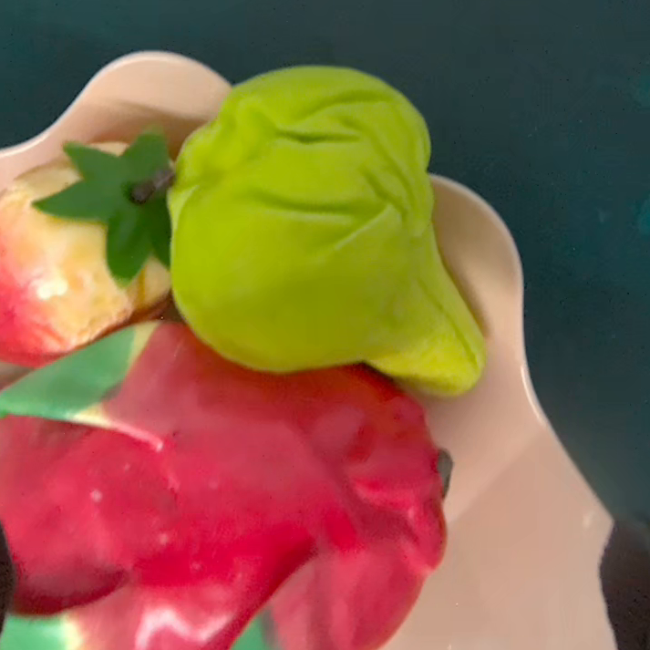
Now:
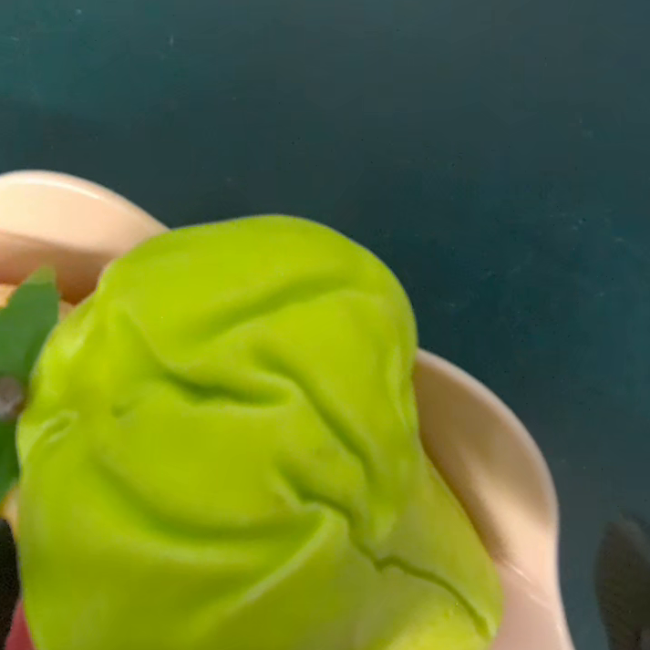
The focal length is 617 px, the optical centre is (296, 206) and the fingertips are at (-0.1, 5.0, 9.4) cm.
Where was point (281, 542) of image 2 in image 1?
[364, 213]
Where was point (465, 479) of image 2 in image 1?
[460, 271]
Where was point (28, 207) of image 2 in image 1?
[146, 79]
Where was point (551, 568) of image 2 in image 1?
[517, 327]
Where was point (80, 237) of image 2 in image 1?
[181, 104]
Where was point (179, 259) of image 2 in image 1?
[280, 77]
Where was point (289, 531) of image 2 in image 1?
[368, 207]
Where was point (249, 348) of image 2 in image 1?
[336, 116]
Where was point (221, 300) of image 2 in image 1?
[314, 95]
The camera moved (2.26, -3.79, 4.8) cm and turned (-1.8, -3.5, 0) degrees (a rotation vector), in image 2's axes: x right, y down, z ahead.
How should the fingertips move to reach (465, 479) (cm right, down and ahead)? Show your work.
Match in image 1: (460, 271)
Lens distortion: small
With the camera's turn undone = (460, 271) rotated by (1.8, 3.5, 0) degrees = (501, 252)
Shift in y = 252 - 479 = -227 px
Pixels from centre = 252 - 206 = 46 px
Depth = (focal length · move down - pixels from centre · move ahead) / shift = (617 · (-3.79) - 46 · 4.8) / (-227) = (-2338.43 - 220.8) / (-227) = -2559.23 / (-227) = 11.3 cm
Right of the camera ≈ 3.1 cm
Down from the camera ≈ 4.7 cm
From the fingertips = (right, down, depth) - fingertips = (3.1, 4.7, 11.3) - (-0.1, 5.0, 9.4) = (3.2, -0.3, 1.9) cm
Between the fingers? no
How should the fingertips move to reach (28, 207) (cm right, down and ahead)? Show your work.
Match in image 1: (146, 79)
Lens distortion: small
With the camera's turn undone = (146, 79) rotated by (1.8, 3.5, 0) degrees = (184, 60)
Shift in x = 184 - 28 = 156 px
Pixels from centre = 184 - 296 = -112 px
Depth = (focal length · move right - pixels from centre · move ahead) / shift = (617 · 2.26 - (-112) · 4.8) / 156 = (1394.42 - (-537.6)) / 156 = 1932.02 / 156 = 12.4 cm
Right of the camera = (x - centre x) · depth / focal length = (28 - 296) · 12.4 / 617 = -5.4 cm
Down from the camera = (y - centre y) · depth / focal length = (207 - 206) · 12.4 / 617 = 0.0 cm
From the fingertips = (right, down, depth) - fingertips = (-5.4, 0.0, 12.4) - (-0.1, 5.0, 9.4) = (-5.3, -5.0, 3.0) cm
Between the fingers? no
